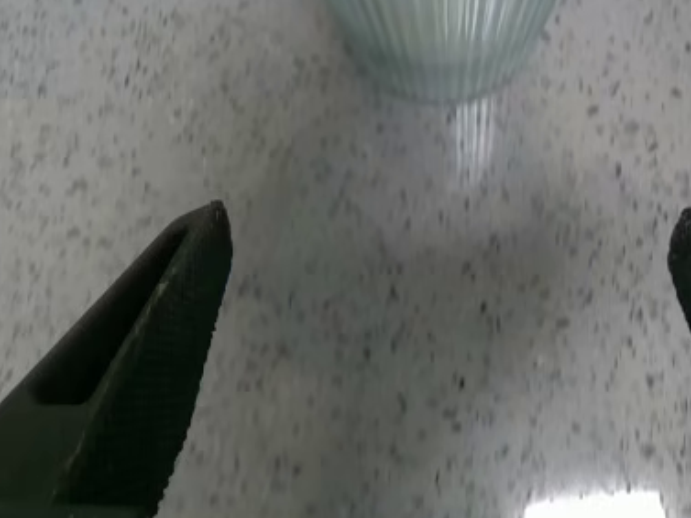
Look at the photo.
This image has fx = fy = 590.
The surface at [336, 271] is at a depth of 7.9 inches.
The cup at pixel [440, 0] lies at roughly 5.0 inches from the camera.
From where the picture was taken, the surface at [532, 140] is about 7.7 inches away.
Relative to the camera, the surface at [510, 453] sits at a depth of 7.2 inches.
Ranking the surface at [613, 418] and the surface at [81, 83] by depth, the farther comes out as the surface at [81, 83].
Looking at the surface at [22, 319] and the surface at [651, 288], what sits nearer the lens is the surface at [651, 288].
